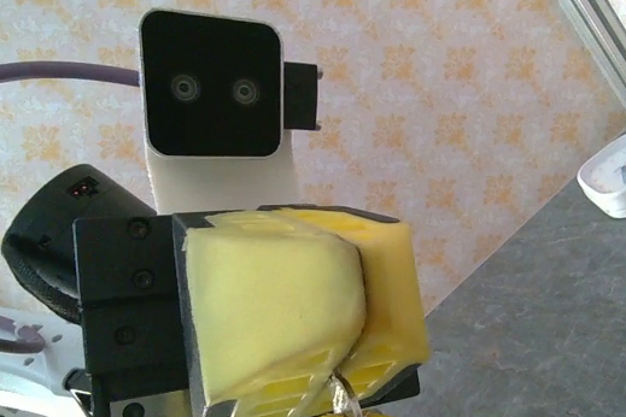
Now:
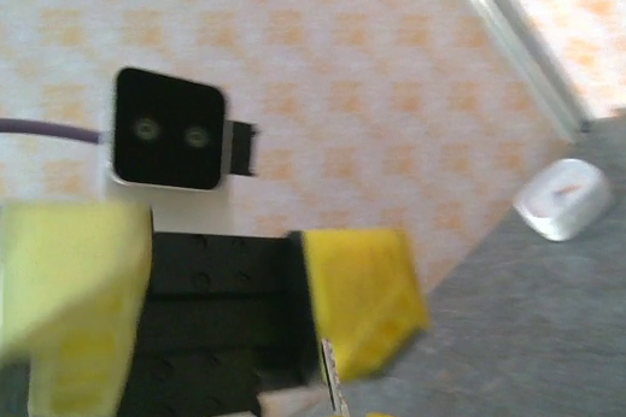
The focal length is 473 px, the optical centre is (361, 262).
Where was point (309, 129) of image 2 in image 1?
[360, 96]
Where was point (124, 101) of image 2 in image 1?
moved
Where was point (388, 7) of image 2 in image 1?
out of view
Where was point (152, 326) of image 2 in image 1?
moved
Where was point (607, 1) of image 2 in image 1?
out of view
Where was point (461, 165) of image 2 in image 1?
[515, 137]
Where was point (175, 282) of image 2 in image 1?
moved
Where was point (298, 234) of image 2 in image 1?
moved
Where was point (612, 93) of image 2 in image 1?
out of view
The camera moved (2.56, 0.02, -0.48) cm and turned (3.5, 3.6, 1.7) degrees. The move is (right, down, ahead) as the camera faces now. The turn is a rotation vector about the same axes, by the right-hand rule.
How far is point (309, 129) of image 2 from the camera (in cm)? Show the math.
Match in image 1: (360, 96)
Lens distortion: small
Corrected for the turn = (360, 96) rotated by (-3.5, -3.6, -1.7) degrees = (326, 128)
Shift in x = 326 − 309 = 17 px
Pixels from centre = 326 − 361 = -35 px
Depth = (focal length × move right − pixels from centre × move ahead) ÷ shift = (473 × 2.56 − (-35) × (-0.48)) ÷ 17 = (1210.88 − 16.8) ÷ 17 = 1194.08 ÷ 17 = 70.2 cm
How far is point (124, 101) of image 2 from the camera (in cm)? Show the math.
Match in image 1: it moved, so can't triangulate
Depth by eye ≈ 16.6 cm
